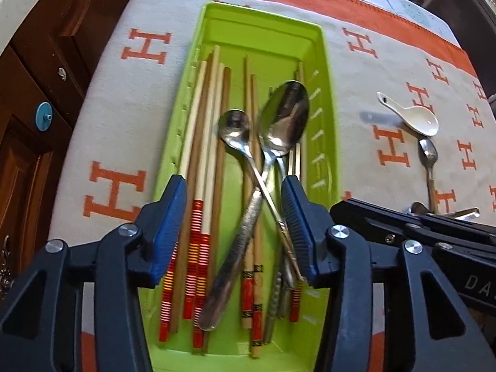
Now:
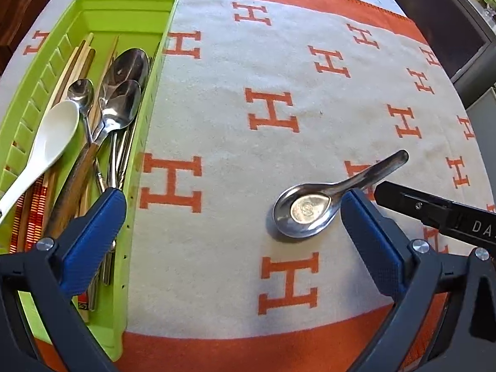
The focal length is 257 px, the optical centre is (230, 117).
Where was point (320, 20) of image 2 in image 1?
[408, 54]
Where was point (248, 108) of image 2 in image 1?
[377, 145]
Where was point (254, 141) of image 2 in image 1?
[384, 176]
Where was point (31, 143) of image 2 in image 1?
hidden
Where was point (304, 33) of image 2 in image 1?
[401, 69]
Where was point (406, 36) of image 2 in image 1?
[463, 69]
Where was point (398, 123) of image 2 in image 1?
[463, 157]
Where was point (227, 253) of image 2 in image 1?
hidden
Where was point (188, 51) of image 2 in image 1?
hidden
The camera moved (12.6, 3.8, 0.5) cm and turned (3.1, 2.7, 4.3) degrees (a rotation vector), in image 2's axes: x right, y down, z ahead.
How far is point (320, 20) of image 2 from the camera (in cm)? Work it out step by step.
Match in image 1: (408, 54)
Lens distortion: too large to triangulate
Depth ≈ 33.2 cm
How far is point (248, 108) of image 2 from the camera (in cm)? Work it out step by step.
Match in image 1: (377, 145)
Lens distortion: too large to triangulate
Depth ≈ 23.2 cm
